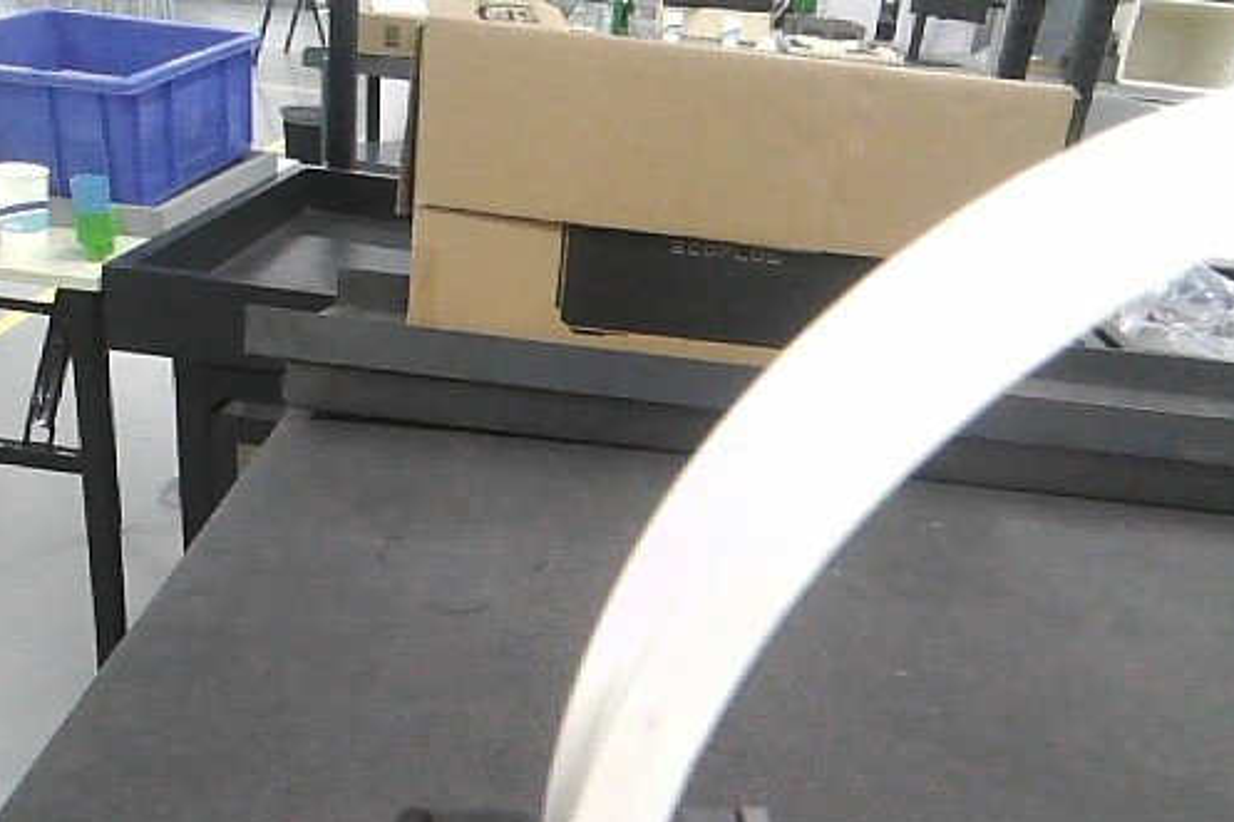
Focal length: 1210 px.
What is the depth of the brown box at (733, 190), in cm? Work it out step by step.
True span ≈ 21.6 cm
Edge pixels: (716, 356), (749, 52)
Apparent span = √((749 - 716)² + (356 - 52)²) = 306 px
Depth = focal length × true span / apparent span = 1210 × 21.6 / 306 = 85.4 cm
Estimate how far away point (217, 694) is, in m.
0.626
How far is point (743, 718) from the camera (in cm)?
64.7
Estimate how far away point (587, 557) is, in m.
0.794
